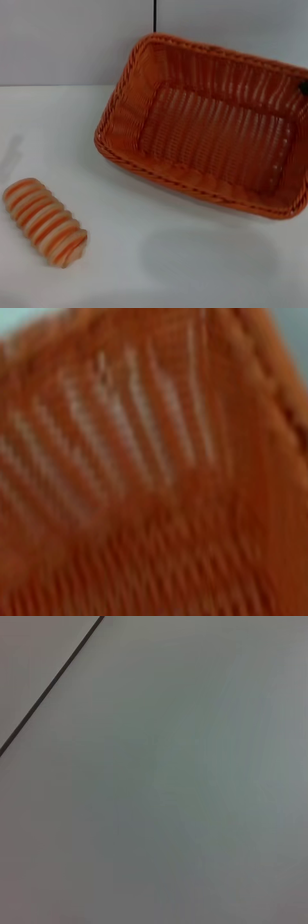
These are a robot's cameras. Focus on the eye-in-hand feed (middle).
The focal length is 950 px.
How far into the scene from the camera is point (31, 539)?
18.36 inches

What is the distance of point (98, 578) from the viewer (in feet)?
1.478

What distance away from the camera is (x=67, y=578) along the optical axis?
454mm

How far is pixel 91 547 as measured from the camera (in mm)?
465
